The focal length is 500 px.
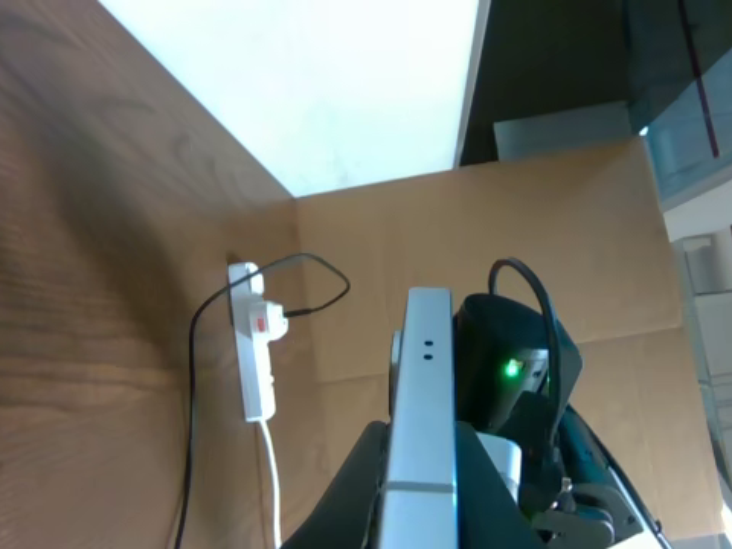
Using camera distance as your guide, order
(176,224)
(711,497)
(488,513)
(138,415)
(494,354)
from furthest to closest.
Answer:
(711,497)
(176,224)
(138,415)
(494,354)
(488,513)

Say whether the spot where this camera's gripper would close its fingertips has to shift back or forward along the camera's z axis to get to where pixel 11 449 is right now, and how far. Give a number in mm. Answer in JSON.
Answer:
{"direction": "forward", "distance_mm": 210}

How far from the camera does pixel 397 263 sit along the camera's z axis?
3.477 feet

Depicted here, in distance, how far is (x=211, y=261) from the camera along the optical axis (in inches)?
24.77

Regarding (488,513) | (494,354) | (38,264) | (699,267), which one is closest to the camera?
(488,513)

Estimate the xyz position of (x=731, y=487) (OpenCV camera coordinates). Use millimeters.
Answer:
(2192, 1281, 2761)

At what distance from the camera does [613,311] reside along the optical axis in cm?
96.8

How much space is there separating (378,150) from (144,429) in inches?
24.68

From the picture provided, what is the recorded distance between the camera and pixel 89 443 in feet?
1.21

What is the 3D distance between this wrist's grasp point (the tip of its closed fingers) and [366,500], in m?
0.03

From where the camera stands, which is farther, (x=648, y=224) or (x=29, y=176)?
(x=648, y=224)

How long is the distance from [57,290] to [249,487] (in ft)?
1.24

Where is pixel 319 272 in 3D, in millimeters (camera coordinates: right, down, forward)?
(-98, -5, 1092)

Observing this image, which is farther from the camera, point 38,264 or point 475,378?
point 38,264

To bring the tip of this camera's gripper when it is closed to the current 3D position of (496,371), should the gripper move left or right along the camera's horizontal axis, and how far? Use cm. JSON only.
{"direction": "right", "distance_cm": 5.6}

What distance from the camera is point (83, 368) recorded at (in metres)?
0.38

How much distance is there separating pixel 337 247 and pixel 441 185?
0.857 ft

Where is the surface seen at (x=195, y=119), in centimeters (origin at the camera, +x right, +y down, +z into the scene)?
(-21.3, -19.6, 64.8)

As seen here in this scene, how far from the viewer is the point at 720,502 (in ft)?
2.97

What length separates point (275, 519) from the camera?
0.70 meters

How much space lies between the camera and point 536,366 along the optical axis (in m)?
0.24

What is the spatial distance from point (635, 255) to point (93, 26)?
3.150 ft

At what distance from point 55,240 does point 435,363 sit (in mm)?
358

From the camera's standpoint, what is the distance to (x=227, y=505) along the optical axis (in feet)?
1.86

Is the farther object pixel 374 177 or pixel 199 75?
pixel 374 177

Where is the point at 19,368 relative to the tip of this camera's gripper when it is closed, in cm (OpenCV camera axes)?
(-21.8, 2.3, 22.4)

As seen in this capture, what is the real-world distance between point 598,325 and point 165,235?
823 mm
